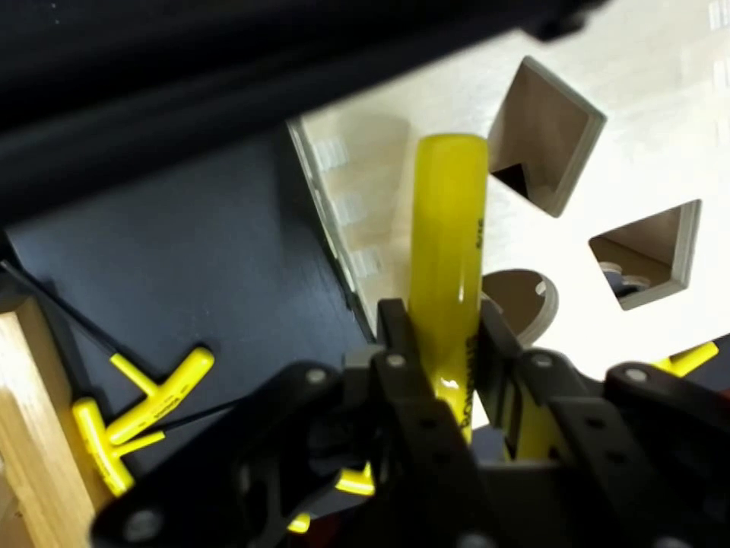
Please tell me whether the yellow hex key located at (448, 251) or the shape-sorter box located at (648, 144) is farther from the camera.
=> the shape-sorter box
closest to cam between the surface at (307, 349) and the surface at (543, 225)?
=> the surface at (543, 225)
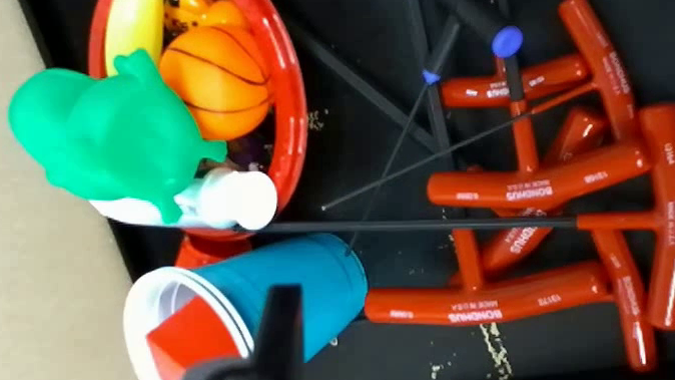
Please tell me whether the surface at (623, 55) or the surface at (269, 147) is farther from the camera.
=> the surface at (269, 147)
closest to cam between the surface at (417, 52) and the surface at (674, 6)?
=> the surface at (674, 6)
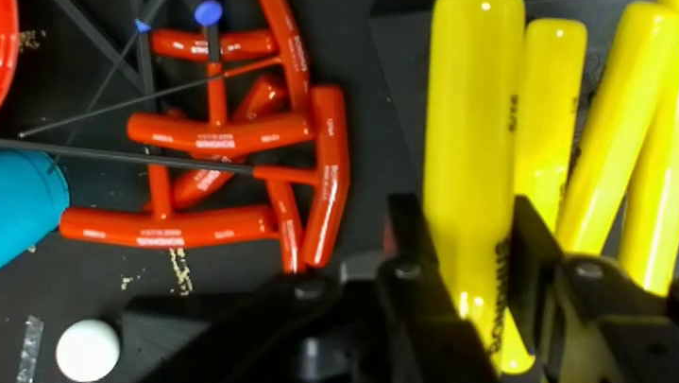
Please tell me whether the surface at (309, 116) or the surface at (410, 367) is farther from the camera.
=> the surface at (309, 116)
closest to cam between the surface at (299, 22) and the surface at (429, 285)?
=> the surface at (429, 285)
